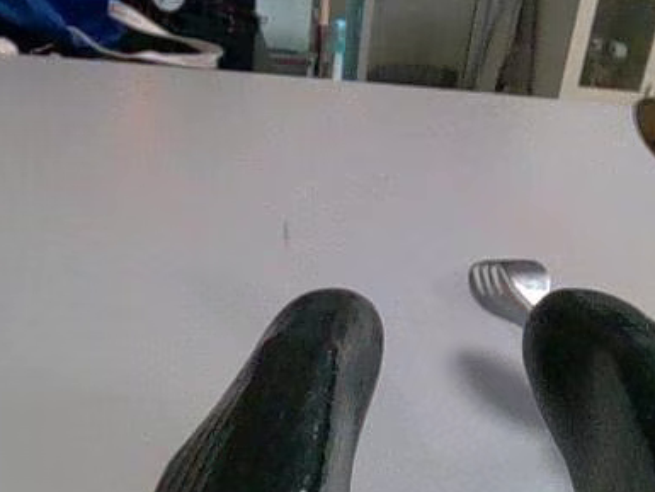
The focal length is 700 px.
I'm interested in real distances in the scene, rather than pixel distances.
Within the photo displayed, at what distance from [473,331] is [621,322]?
0.865 ft

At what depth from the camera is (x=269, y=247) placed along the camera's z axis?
397mm

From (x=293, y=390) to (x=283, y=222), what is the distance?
0.360 m

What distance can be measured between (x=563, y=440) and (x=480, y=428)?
18.9 centimetres

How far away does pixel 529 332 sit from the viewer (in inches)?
3.95

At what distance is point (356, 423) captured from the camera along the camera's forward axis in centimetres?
8.4

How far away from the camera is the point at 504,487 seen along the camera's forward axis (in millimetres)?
241

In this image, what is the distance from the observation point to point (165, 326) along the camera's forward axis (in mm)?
319

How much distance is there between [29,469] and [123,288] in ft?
0.396

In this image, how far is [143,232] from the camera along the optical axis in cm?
40.2

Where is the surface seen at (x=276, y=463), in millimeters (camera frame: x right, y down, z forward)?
(-4, 20, 63)

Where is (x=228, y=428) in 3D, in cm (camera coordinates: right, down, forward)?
(-0.9, 1.7, 6.7)

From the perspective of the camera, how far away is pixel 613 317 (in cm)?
7.7

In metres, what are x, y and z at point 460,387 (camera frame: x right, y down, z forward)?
(0.057, 0.061, 0.293)

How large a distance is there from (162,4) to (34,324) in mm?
826

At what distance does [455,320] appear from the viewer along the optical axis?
341 millimetres

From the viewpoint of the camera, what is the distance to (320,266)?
1.252ft

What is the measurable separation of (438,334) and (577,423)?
9.84 inches
